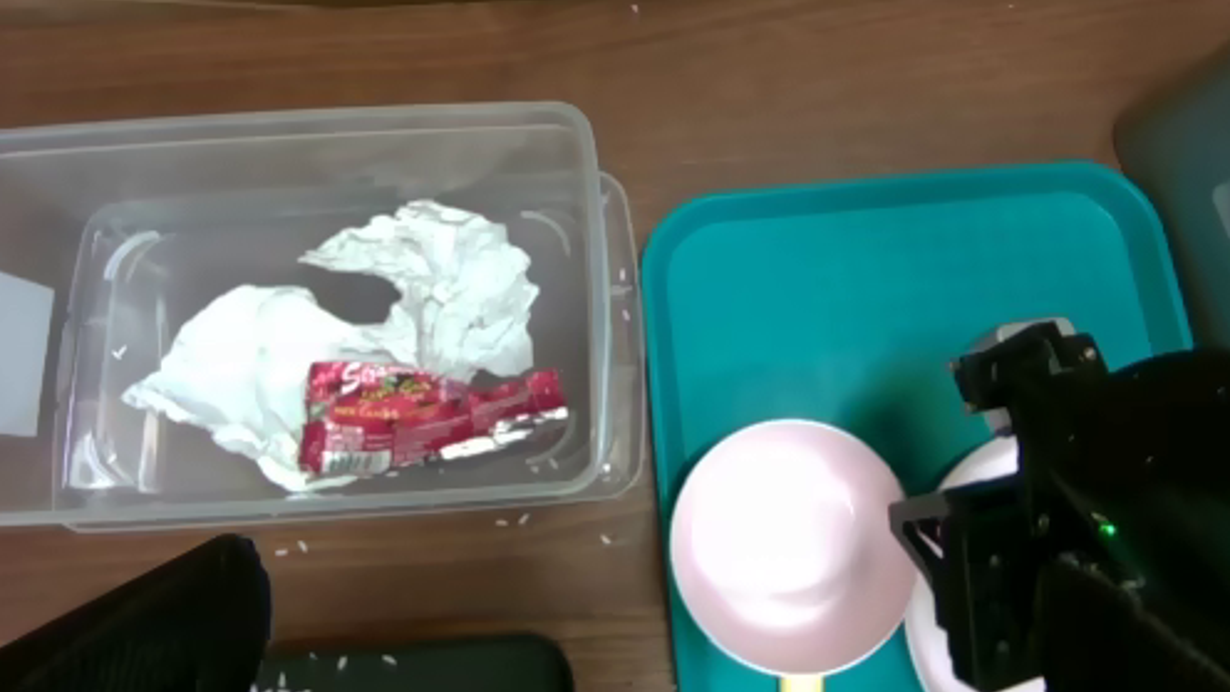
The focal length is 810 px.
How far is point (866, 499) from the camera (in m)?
0.41
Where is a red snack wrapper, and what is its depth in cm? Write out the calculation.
Position in the image: (395, 417)
Edge pixels: (308, 419), (554, 419)
Span in pixels = 554 - 308 = 246 px
True span ≈ 12.6 cm
Distance from the camera = focal length × true span / span in pixels = 810 × 12.6 / 246 = 41.5 cm
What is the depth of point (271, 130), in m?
0.39
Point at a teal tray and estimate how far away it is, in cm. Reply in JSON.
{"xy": [827, 283], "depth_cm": 47.0}
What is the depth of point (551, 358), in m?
0.46
